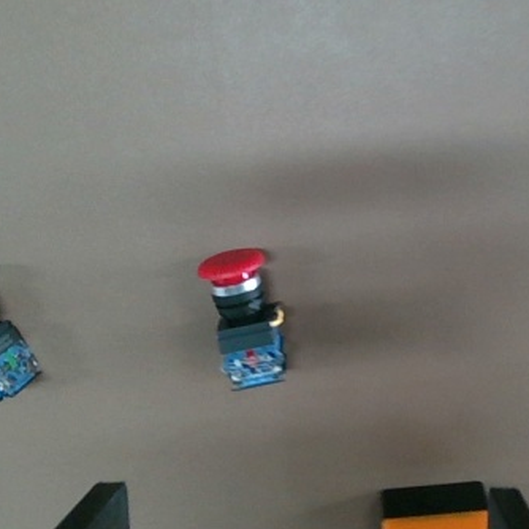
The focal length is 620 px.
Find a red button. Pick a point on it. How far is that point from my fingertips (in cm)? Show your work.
Where the fingertips would meet: pixel (313, 502), depth ≈ 16.4 cm
Red button: pixel (228, 268), depth ≈ 34.6 cm
Ahead = object depth - fingertip depth = 34.6 - 16.4 = 18.2 cm
Right of the fingertips ≈ -6.0 cm
Down from the fingertips ≈ -6.6 cm
Straight-line distance = √(ahead² + right² + down²) = √(18.2² + (-6.0)² + (-6.6)²) = 20.3 cm
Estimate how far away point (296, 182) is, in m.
0.36
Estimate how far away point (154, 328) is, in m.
0.38
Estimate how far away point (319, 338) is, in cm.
38.6
